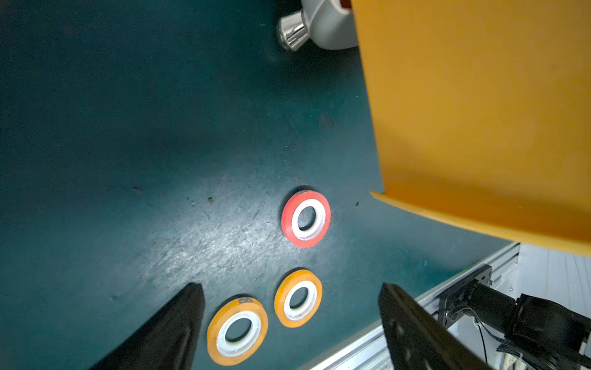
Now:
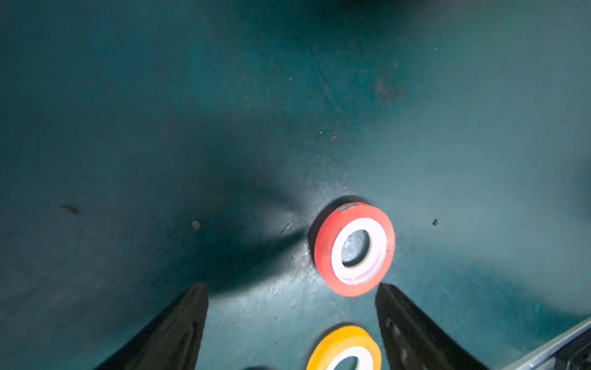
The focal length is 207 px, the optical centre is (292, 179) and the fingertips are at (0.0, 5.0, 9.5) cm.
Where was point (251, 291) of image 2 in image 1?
[241, 244]
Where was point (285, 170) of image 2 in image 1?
[264, 169]
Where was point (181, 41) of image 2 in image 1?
[207, 92]
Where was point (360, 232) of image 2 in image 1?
[309, 208]
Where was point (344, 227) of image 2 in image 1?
[300, 204]
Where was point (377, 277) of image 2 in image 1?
[319, 236]
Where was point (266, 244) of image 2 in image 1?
[252, 214]
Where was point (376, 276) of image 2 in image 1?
[319, 235]
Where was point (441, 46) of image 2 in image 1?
[359, 95]
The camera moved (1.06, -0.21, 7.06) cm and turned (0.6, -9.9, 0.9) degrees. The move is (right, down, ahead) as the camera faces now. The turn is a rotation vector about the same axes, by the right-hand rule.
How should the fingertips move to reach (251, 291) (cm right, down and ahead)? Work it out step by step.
Match in image 1: (241, 244)
Lens distortion: small
With the camera's turn undone = (241, 244) rotated by (-0.6, 9.9, -0.9) degrees = (279, 245)
Parallax in y = 245 - 291 = -46 px
Pixels from centre = 245 - 179 = 66 px
Depth = (focal length · move down - pixels from centre · move ahead) / parallax = (207 · (-0.21) - 66 · 7.06) / (-46) = (-43.47 - 465.96) / (-46) = -509.43 / (-46) = 11.1 cm
Right of the camera ≈ -2.2 cm
Down from the camera ≈ 5.6 cm
From the fingertips = (right, down, depth) - fingertips = (-2.2, 5.6, 11.1) - (0.0, 5.0, 9.5) = (-2.2, 0.6, 1.6) cm
Would closing now pinch that exact spot? maybe
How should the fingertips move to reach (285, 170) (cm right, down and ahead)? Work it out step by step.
Match in image 1: (264, 169)
Lens distortion: small
With the camera's turn undone = (264, 169) rotated by (-0.6, 9.9, -0.9) degrees = (300, 171)
Parallax in x = 300 - 285 = 15 px
Pixels from centre = 300 - 292 = 8 px
Depth = (focal length · move right - pixels from centre · move ahead) / parallax = (207 · 1.06 - 8 · 7.06) / 15 = (219.42 - 56.48) / 15 = 162.94 / 15 = 10.9 cm
Right of the camera = (x - centre x) · depth / focal length = (285 - 292) · 10.9 / 207 = -0.4 cm
Down from the camera = (y - centre y) · depth / focal length = (170 - 179) · 10.9 / 207 = -0.5 cm
From the fingertips = (right, down, depth) - fingertips = (-0.4, -0.5, 10.9) - (0.0, 5.0, 9.5) = (-0.4, -5.5, 1.4) cm
Would closing now pinch that exact spot? no
